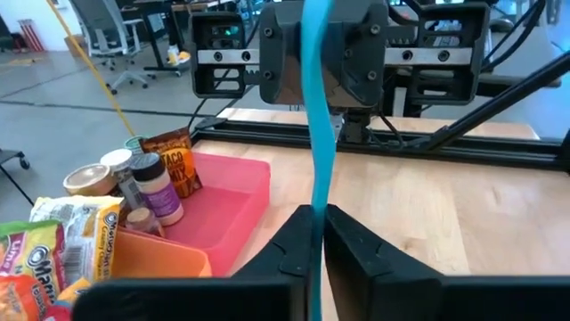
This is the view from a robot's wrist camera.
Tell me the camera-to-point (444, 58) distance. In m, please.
It's 0.18 m away.
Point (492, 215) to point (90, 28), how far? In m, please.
Close to 4.49 m.
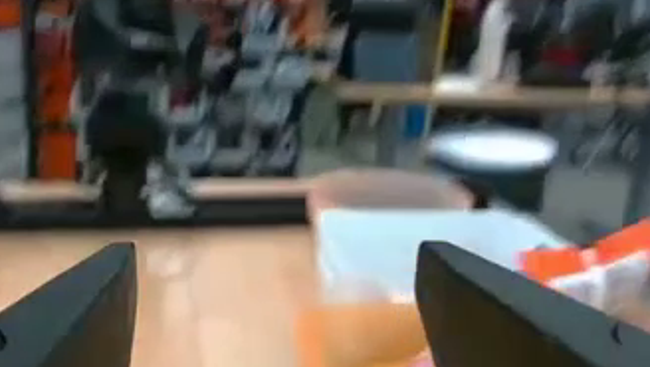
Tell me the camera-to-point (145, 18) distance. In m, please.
It's 0.52 m away.
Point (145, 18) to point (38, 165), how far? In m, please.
Close to 2.30 m.
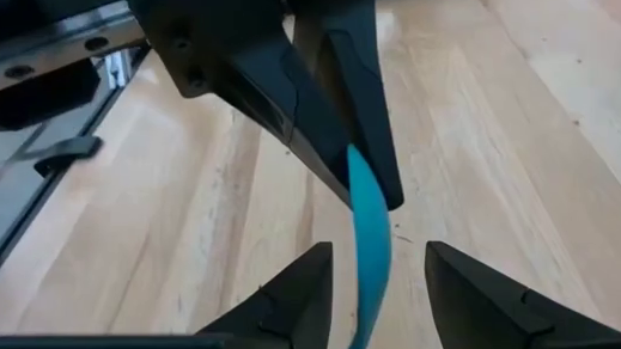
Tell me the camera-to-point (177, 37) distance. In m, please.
It's 0.10 m away.
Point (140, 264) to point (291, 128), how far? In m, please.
Close to 0.20 m.
